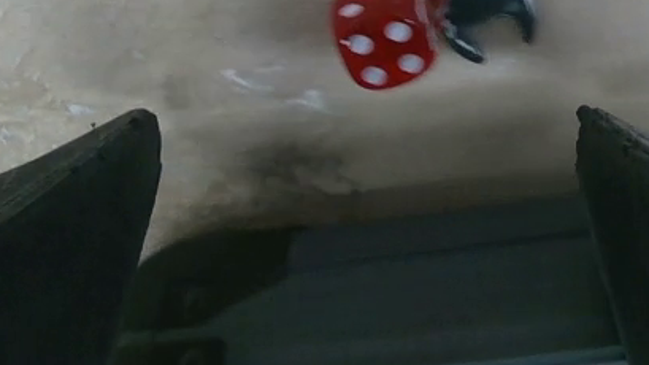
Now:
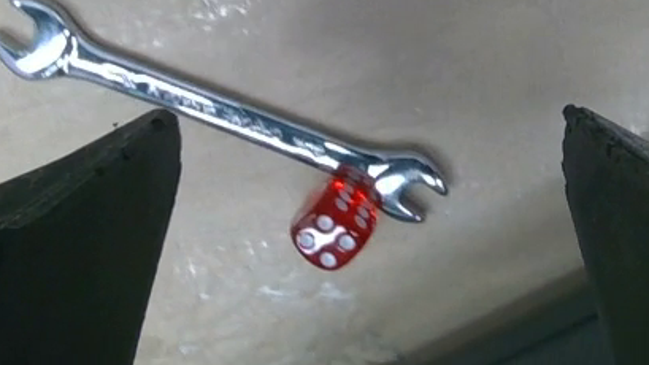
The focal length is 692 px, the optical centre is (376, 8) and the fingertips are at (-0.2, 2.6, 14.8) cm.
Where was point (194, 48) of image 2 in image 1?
out of view
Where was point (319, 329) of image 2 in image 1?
[273, 137]
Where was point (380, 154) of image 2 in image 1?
out of view
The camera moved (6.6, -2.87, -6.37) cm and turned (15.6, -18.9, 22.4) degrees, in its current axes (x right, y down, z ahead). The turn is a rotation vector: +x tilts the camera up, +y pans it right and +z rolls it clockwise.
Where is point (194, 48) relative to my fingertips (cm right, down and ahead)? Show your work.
In image 1: out of view, so can't triangulate
Depth by eye ≈ 19.3 cm
Right of the camera = (x - centre x) · depth / focal length = (194 - 376) · 19.3 / 692 = -5.1 cm
Down from the camera = (y - centre y) · depth / focal length = (48 - 8) · 19.3 / 692 = 1.1 cm
Offset = (right, down, depth) - fingertips = (-5.1, 1.1, 19.3) - (-0.2, 2.6, 14.8) = (-4.9, -1.5, 4.5) cm
Is that point where the fingertips would close? no
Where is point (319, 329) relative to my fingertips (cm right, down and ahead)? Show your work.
In image 1: (273, 137)
Lens distortion: small
With the camera's turn undone = (273, 137) rotated by (-15.6, 18.9, -22.4) degrees = (605, 336)
Disparity in x = 605 - 319 = 286 px
Pixels from centre = 605 - 376 = 229 px
Depth = (focal length · move right - pixels from centre · move ahead) / disparity = (692 · 6.6 - 229 · (-6.37)) / 286 = (4567.2 - (-1458.73)) / 286 = 6025.93 / 286 = 21.1 cm
Right of the camera = (x - centre x) · depth / focal length = (319 - 376) · 21.1 / 692 = -1.7 cm
Down from the camera = (y - centre y) · depth / focal length = (329 - 8) · 21.1 / 692 = 9.8 cm
Offset = (right, down, depth) - fingertips = (-1.7, 9.8, 21.1) - (-0.2, 2.6, 14.8) = (-1.5, 7.2, 6.3) cm
Is that point where the fingertips would close? no
